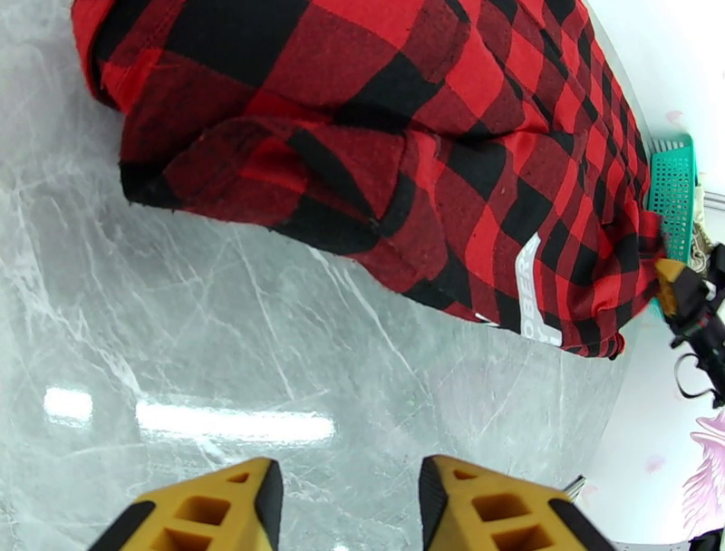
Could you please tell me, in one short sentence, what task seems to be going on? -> Robot grippers seem to be handling a piece of cloth, perhaps to fold or spread it out.
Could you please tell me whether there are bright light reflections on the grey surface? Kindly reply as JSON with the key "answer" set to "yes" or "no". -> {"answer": "yes"}
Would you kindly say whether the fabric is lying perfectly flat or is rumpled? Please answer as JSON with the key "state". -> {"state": "rumpled"}
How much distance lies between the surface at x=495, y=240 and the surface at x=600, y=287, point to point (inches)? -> Around 7.5 in
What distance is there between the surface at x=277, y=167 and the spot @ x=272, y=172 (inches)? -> Around 0.1 in
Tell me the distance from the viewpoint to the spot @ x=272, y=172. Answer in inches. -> Around 4.3 in
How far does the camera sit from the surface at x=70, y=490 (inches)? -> Around 4.5 in
